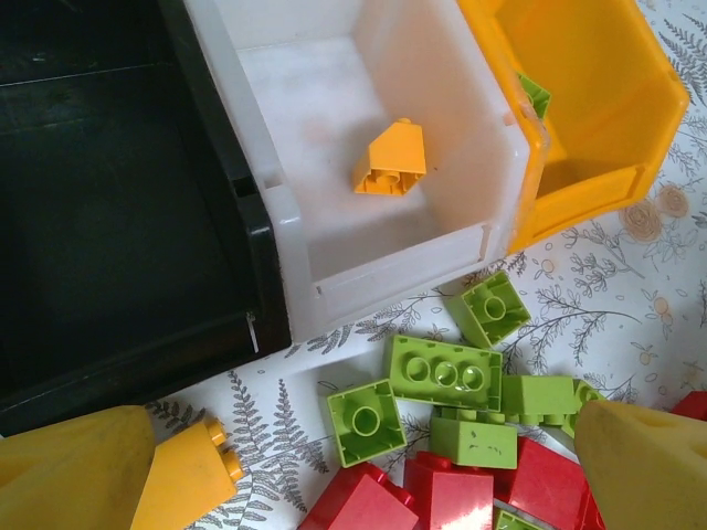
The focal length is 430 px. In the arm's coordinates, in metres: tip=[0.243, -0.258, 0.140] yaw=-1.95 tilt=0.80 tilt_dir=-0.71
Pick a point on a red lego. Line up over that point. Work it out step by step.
Red lego: at (359, 501)
Where the gripper would land: (283, 409)
Gap right in the image ≈ 0.029 m
Gap up in the image ≈ -0.037 m
Image right, in the arm's axes = (cos(yaw), sin(yaw)) = (cos(-1.95), sin(-1.95)) = (-0.370, -0.929)
Image up, in the arm's axes = (-sin(yaw), cos(yaw)) = (0.929, -0.370)
Move = gap right * image right + gap up * image up = 0.029 * (-0.370, -0.929) + (-0.037) * (0.929, -0.370) = (-0.045, -0.013) m
New position = tip + move = (0.243, -0.258) + (-0.045, -0.013) = (0.198, -0.271) m
Distance to move = sqrt((-0.045)^2 + (-0.013)^2) = 0.047 m
Already lined up (within 0.02 m)? 0.047 >= 0.02, so no
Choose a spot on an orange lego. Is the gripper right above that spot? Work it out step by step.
Orange lego: at (391, 166)
Where the gripper would land: (283, 409)
Gap right in the image ≈ 0.045 m
Gap up in the image ≈ 0.118 m
Image right, in the arm's axes = (cos(yaw), sin(yaw)) = (cos(-1.95), sin(-1.95)) = (-0.370, -0.929)
Image up, in the arm's axes = (-sin(yaw), cos(yaw)) = (0.929, -0.370)
Move = gap right * image right + gap up * image up = 0.045 * (-0.370, -0.929) + 0.118 * (0.929, -0.370) = (0.093, -0.085) m
New position = tip + move = (0.243, -0.258) + (0.093, -0.085) = (0.336, -0.343) m
Distance to move = sqrt(0.093^2 + (-0.085)^2) = 0.126 m
Lined up (within 0.02 m)? 0.126 >= 0.02, so no
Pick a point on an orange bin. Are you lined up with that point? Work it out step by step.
Orange bin: at (616, 109)
Where the gripper would land: (283, 409)
Gap right in the image ≈ 0.195 m
Gap up in the image ≈ 0.175 m
Image right, in the arm's axes = (cos(yaw), sin(yaw)) = (cos(-1.95), sin(-1.95)) = (-0.370, -0.929)
Image up, in the arm's axes = (-sin(yaw), cos(yaw)) = (0.929, -0.370)
Move = gap right * image right + gap up * image up = 0.195 * (-0.370, -0.929) + 0.175 * (0.929, -0.370) = (0.090, -0.246) m
New position = tip + move = (0.243, -0.258) + (0.090, -0.246) = (0.333, -0.504) m
Distance to move = sqrt(0.090^2 + (-0.246)^2) = 0.262 m
Lined up (within 0.02 m)? 0.262 >= 0.02, so no
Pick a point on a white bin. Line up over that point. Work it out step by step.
White bin: at (315, 76)
Where the gripper would land: (283, 409)
Gap right in the image ≈ 0.012 m
Gap up in the image ≈ 0.190 m
Image right, in the arm's axes = (cos(yaw), sin(yaw)) = (cos(-1.95), sin(-1.95)) = (-0.370, -0.929)
Image up, in the arm's axes = (-sin(yaw), cos(yaw)) = (0.929, -0.370)
Move = gap right * image right + gap up * image up = 0.012 * (-0.370, -0.929) + 0.190 * (0.929, -0.370) = (0.172, -0.081) m
New position = tip + move = (0.243, -0.258) + (0.172, -0.081) = (0.415, -0.339) m
Distance to move = sqrt(0.172^2 + (-0.081)^2) = 0.190 m
Already lined up (within 0.02 m)? 0.190 >= 0.02, so no
